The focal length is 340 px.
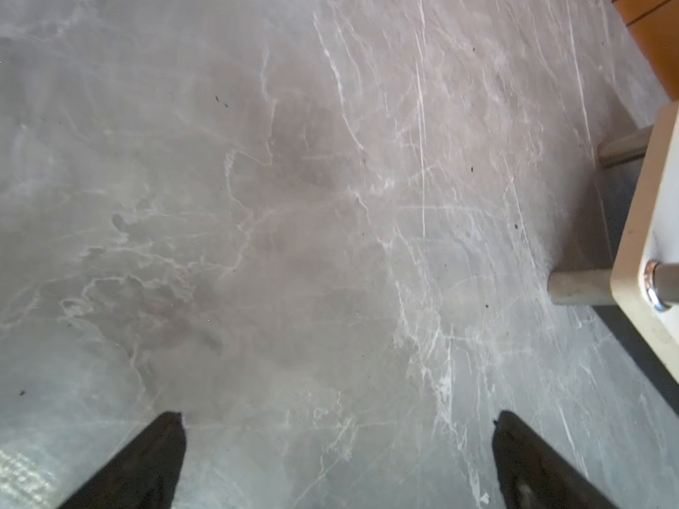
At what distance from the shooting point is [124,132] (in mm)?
156

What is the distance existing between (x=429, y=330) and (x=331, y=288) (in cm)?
7.2

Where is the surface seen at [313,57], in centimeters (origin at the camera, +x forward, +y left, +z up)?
(20.4, 1.6, 11.3)

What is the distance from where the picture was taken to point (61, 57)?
14.8 cm

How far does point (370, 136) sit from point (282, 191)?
7.0cm

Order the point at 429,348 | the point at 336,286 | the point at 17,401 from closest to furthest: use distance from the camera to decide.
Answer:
the point at 17,401
the point at 336,286
the point at 429,348

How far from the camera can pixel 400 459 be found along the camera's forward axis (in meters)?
0.200

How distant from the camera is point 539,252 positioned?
0.276 metres

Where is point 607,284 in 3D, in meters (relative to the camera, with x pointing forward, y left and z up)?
(0.235, -0.183, -0.019)

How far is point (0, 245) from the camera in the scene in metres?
0.133

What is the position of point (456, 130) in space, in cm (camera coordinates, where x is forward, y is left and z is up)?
(25.1, -8.7, 8.7)

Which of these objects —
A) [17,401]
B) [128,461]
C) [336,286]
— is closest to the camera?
[128,461]

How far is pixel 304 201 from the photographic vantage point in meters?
0.191

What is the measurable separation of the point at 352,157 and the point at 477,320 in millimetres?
133

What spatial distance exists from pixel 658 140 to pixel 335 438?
0.320 m

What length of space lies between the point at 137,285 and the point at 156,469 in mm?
89

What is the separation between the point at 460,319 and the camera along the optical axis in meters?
0.231

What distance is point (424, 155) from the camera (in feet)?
0.767

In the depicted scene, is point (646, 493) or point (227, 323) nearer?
point (227, 323)

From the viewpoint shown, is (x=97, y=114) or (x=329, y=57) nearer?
(x=97, y=114)

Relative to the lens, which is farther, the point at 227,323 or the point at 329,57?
the point at 329,57

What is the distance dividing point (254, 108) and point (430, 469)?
0.218 m

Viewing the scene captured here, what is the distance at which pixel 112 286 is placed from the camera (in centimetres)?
14.8
